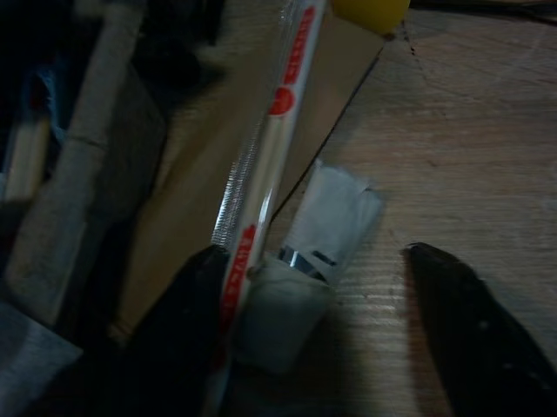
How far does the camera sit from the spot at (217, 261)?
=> around 9.5 centimetres
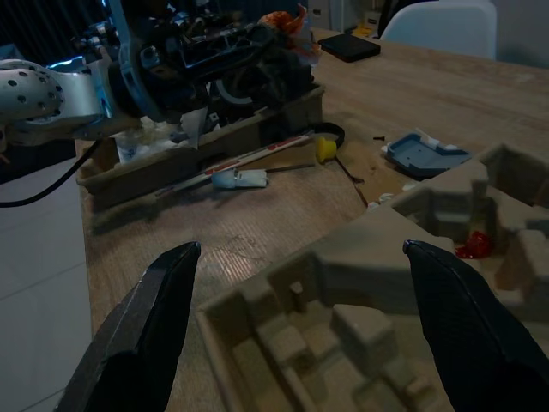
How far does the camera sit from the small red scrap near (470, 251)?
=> around 26.4 centimetres
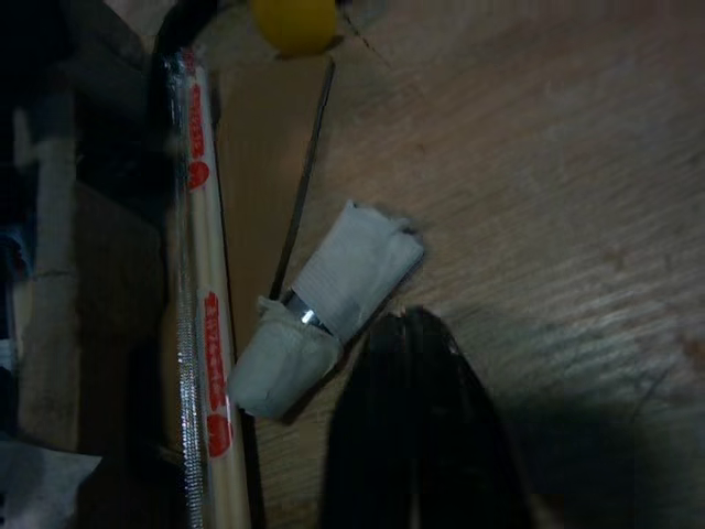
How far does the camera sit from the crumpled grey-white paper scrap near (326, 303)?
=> around 12.4 centimetres
